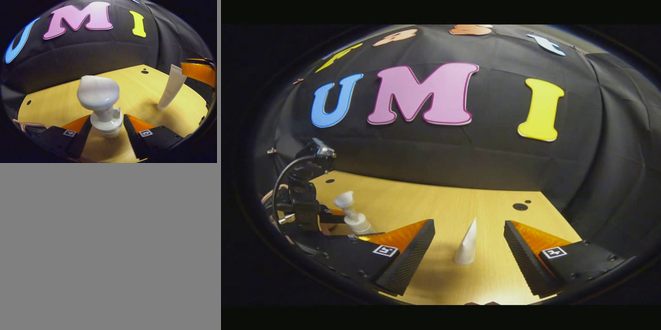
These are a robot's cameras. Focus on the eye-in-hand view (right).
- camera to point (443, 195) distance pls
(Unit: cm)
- 52.3 cm.
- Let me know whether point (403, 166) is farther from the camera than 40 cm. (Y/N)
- Y.
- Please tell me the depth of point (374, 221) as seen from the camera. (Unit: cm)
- 35.3 cm.
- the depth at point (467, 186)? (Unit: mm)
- 581 mm.
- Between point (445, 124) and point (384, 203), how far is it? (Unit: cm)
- 37.7 cm.
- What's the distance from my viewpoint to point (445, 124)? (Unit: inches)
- 18.6 in.
